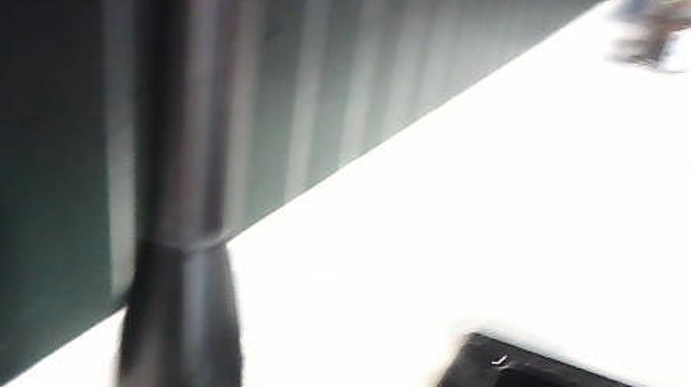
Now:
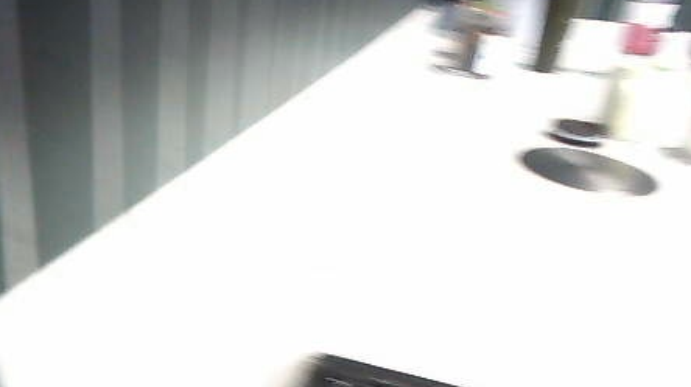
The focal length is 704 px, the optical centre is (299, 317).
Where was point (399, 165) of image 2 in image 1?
[572, 158]
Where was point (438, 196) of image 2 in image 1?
[612, 193]
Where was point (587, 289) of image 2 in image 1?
out of view
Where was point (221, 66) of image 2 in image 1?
[409, 51]
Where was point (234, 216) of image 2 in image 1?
[402, 197]
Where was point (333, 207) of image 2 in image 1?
[501, 195]
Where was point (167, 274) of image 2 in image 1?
[338, 245]
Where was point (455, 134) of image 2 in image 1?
[636, 130]
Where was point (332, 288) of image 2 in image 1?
[495, 274]
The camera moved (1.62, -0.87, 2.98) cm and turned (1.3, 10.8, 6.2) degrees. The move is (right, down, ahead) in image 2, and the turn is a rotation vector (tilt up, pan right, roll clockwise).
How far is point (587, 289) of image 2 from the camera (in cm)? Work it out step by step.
In image 1: out of view, so can't triangulate
Depth by eye ~ 52.6 cm
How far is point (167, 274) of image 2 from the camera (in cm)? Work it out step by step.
In image 1: (338, 245)
Lens distortion: small
Corrected for the turn = (338, 245) rotated by (-1.3, -10.8, -6.2) degrees = (198, 264)
Disparity in x = 198 - 167 = 31 px
Pixels from centre = 198 - 299 = -101 px
Depth = (focal length * move right - pixels from centre * move ahead) / disparity = (704 * 1.62 - (-101) * 2.98) / 31 = (1140.48 - (-300.98)) / 31 = 1441.46 / 31 = 46.5 cm
